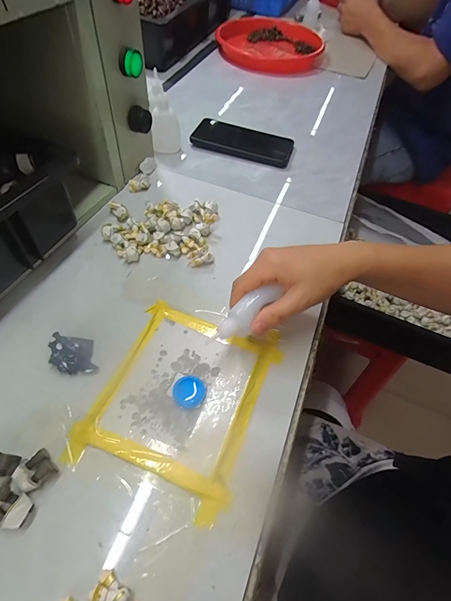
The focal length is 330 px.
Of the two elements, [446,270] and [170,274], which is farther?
[170,274]

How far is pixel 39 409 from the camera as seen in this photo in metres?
0.294

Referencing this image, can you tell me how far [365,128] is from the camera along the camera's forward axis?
0.630 metres

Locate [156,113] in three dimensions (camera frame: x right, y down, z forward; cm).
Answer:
(-10.4, -28.1, 49.6)

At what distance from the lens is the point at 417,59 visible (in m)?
0.748

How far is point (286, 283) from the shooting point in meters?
0.301

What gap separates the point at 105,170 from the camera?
44.6 cm

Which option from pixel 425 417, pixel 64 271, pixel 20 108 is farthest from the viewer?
pixel 425 417

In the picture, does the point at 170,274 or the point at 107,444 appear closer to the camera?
the point at 107,444

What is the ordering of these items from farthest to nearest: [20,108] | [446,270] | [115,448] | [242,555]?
[20,108]
[446,270]
[115,448]
[242,555]

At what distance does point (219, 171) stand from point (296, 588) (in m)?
0.537

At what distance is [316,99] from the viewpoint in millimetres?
652

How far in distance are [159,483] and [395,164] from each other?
3.571 ft

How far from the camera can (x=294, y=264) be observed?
296 mm

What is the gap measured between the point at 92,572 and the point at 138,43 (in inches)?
20.74

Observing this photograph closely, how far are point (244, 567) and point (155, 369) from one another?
17.1cm

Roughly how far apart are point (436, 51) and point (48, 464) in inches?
39.34

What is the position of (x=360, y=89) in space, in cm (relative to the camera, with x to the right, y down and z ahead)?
(29.5, -46.0, 72.0)

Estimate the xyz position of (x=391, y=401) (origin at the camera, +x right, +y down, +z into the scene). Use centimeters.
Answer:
(60.0, 36.4, 119.2)

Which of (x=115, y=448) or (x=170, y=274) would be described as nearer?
(x=115, y=448)

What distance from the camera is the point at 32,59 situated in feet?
1.438

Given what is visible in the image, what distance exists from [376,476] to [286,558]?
0.147 meters

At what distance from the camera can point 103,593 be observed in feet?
0.708
